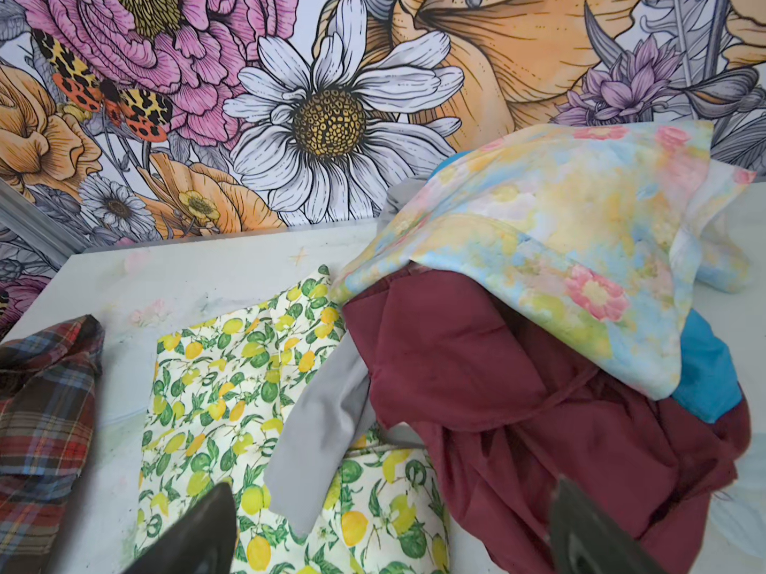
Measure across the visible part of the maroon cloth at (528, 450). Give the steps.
Physical span ≈ 20.8 cm
Edge pixels: (370, 379), (703, 529)
Span in pixels = √((703 − 370)² + (529 − 379)²) = 365 px
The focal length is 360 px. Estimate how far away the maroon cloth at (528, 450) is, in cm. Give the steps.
Depth = focal length × physical span ÷ span in pixels = 360 × 20.8 ÷ 365 = 20.5 cm
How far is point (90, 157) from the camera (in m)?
0.555
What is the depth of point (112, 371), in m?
0.486
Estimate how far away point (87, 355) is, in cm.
46.4
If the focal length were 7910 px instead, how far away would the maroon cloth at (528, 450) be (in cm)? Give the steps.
Depth = focal length × physical span ÷ span in pixels = 7910 × 20.8 ÷ 365 = 450.8 cm
